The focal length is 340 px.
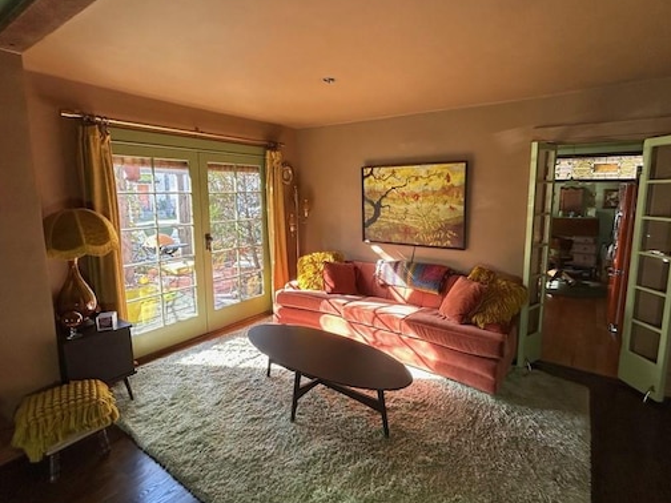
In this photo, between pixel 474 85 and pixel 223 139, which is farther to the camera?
pixel 223 139

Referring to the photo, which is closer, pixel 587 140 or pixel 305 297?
pixel 587 140

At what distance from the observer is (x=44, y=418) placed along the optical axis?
1.93 metres

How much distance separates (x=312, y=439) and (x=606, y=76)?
10.5 ft

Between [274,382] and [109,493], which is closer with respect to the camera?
[109,493]

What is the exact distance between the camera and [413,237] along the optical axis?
12.2ft

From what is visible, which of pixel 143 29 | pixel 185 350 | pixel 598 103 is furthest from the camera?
pixel 185 350

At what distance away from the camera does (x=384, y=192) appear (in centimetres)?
385

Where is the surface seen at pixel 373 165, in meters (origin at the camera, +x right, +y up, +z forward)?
(0.46, 1.01, 3.91)

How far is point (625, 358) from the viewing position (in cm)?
267

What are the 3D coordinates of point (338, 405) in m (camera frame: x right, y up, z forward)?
(0.04, -1.10, 2.49)

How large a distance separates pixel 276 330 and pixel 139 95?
2.39m

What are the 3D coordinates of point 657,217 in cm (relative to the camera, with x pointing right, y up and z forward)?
(238, 25, 237)

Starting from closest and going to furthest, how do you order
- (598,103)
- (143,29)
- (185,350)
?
(143,29), (598,103), (185,350)

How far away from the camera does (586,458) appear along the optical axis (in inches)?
76.1

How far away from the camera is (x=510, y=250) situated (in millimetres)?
3150

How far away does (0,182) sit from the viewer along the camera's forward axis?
1941mm

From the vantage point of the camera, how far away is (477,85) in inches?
101

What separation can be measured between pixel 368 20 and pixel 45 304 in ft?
8.13

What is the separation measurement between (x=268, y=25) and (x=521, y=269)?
9.34 ft

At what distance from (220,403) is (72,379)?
0.94 metres

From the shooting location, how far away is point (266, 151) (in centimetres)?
407

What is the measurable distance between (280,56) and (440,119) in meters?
1.97
